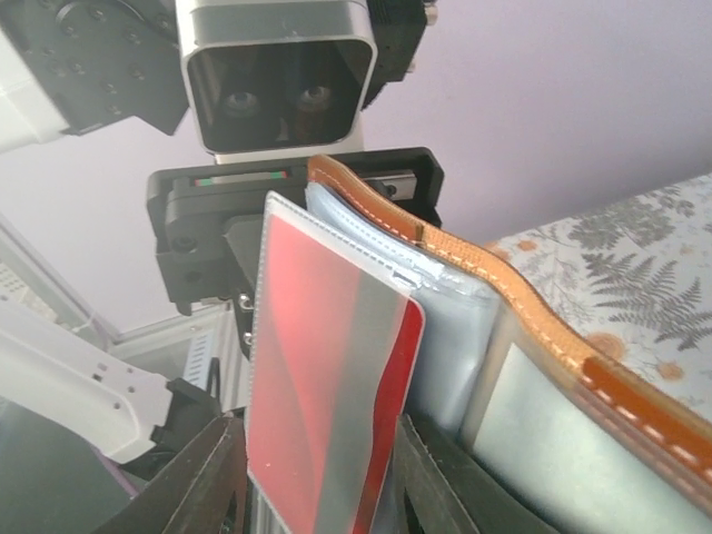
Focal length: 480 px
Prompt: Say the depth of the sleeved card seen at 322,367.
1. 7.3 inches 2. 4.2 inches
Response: 2. 4.2 inches

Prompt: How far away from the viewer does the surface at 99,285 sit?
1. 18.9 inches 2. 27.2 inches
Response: 2. 27.2 inches

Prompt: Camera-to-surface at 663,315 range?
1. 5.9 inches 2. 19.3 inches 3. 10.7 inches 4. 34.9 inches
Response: 2. 19.3 inches

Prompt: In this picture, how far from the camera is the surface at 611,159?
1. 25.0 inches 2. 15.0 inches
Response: 1. 25.0 inches

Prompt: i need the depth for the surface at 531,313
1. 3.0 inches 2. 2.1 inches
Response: 1. 3.0 inches

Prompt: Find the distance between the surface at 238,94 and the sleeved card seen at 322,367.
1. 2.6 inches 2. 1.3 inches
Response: 1. 2.6 inches

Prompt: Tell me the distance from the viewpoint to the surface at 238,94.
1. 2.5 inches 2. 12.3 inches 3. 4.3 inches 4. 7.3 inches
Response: 3. 4.3 inches

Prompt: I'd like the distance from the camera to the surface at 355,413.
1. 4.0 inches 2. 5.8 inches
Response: 1. 4.0 inches

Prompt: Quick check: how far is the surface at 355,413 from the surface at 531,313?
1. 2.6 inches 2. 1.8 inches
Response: 2. 1.8 inches

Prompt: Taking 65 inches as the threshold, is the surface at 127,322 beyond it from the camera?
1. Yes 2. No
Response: 2. No

